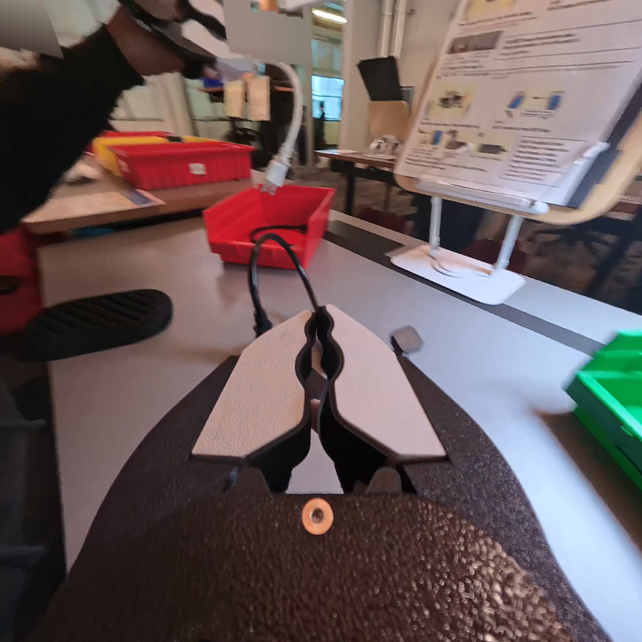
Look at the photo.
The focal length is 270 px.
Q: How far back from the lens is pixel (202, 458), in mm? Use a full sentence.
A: From the viewpoint of this photo, pixel (202, 458) is 62 mm away.
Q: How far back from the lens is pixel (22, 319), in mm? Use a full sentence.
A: From the viewpoint of this photo, pixel (22, 319) is 668 mm away.
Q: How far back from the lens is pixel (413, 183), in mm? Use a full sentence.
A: From the viewpoint of this photo, pixel (413, 183) is 512 mm away.
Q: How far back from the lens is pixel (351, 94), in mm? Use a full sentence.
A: From the viewpoint of this photo, pixel (351, 94) is 4535 mm away.
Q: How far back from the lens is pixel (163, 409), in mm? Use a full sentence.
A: From the viewpoint of this photo, pixel (163, 409) is 293 mm away.
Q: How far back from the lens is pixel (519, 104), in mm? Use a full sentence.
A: From the viewpoint of this photo, pixel (519, 104) is 401 mm away.
